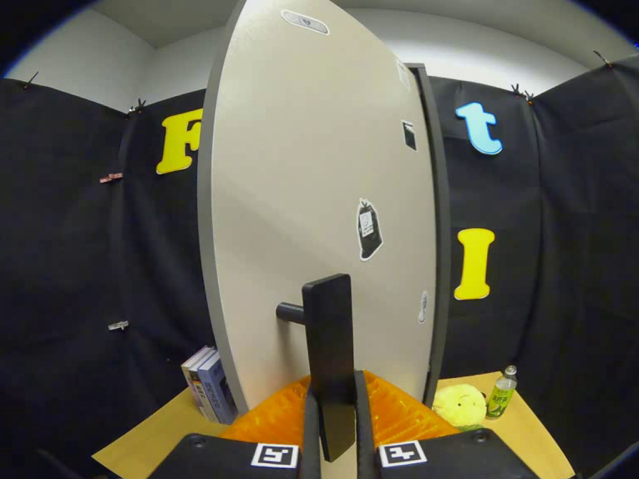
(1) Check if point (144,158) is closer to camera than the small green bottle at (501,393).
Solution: Nope.
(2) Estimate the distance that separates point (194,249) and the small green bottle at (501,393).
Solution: I get 1.095 metres.
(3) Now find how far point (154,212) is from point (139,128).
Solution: It's about 0.489 metres.
